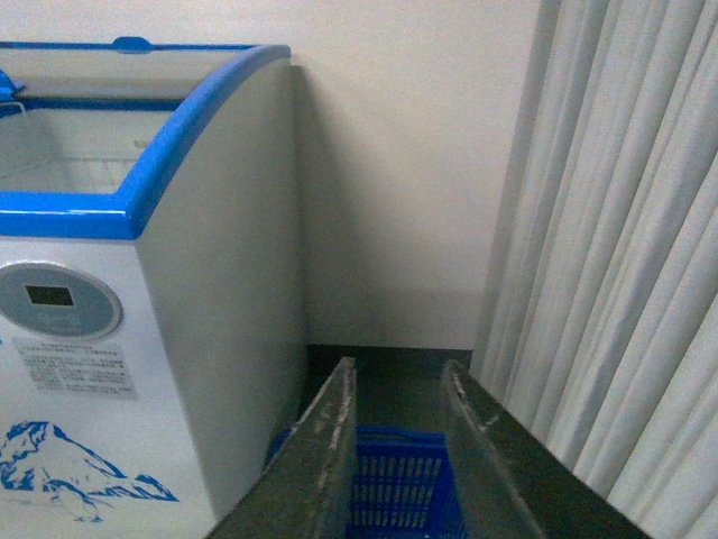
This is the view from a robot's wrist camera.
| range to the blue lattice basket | 0.764 meters |
